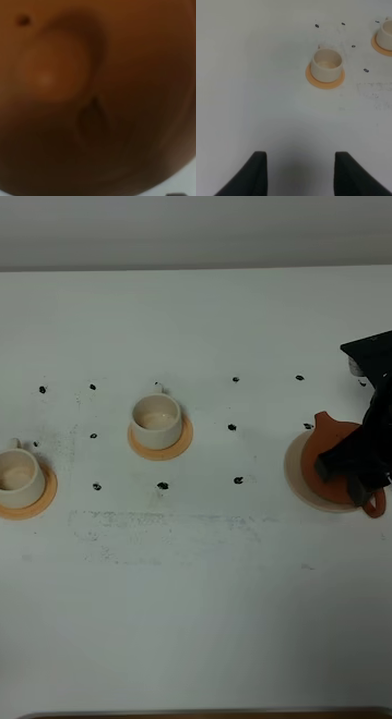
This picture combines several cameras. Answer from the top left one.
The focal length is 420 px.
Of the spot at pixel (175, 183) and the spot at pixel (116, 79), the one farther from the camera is the spot at pixel (175, 183).
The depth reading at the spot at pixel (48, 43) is eight centimetres.
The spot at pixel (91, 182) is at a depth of ten centimetres.
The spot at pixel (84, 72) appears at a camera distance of eight centimetres.
